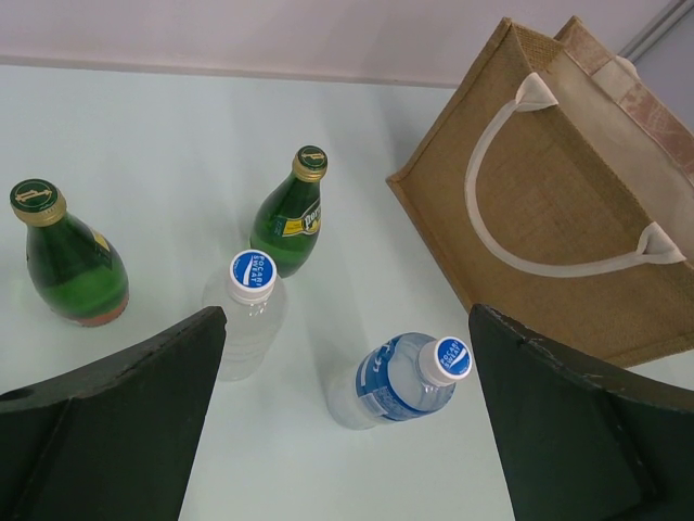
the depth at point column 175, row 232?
Around 472 millimeters.

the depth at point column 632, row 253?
Around 353 millimeters.

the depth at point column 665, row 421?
Around 57 millimeters.

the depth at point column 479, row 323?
Around 139 millimeters.

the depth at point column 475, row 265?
Around 526 millimeters.

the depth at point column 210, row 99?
Around 568 millimeters.

